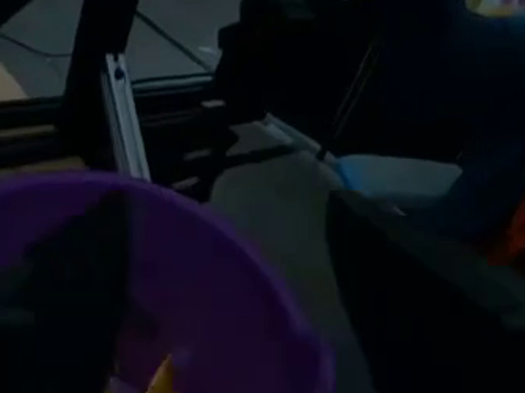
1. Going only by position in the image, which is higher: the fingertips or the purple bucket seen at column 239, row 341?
the fingertips
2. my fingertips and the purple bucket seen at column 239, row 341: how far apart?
approx. 14.1 cm
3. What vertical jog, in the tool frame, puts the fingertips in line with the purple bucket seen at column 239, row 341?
11.3 cm down
